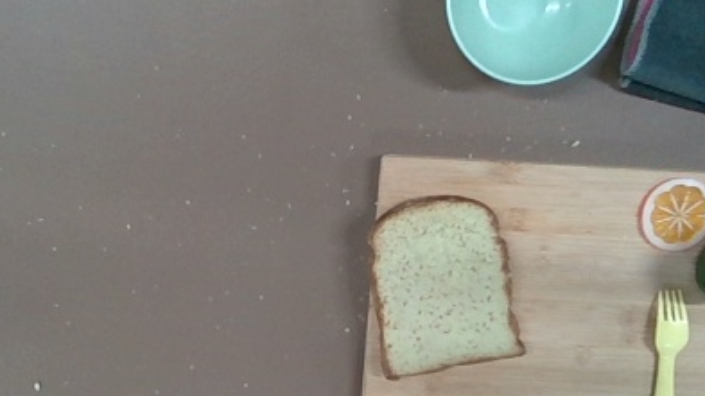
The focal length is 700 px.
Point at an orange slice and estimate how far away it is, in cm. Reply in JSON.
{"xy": [678, 212], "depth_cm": 53.5}
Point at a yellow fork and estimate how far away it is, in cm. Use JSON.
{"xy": [670, 337], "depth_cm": 55.5}
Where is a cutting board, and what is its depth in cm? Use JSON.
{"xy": [587, 271], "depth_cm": 55.5}
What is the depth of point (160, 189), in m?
0.572
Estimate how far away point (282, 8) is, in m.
0.532
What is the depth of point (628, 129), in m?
0.540
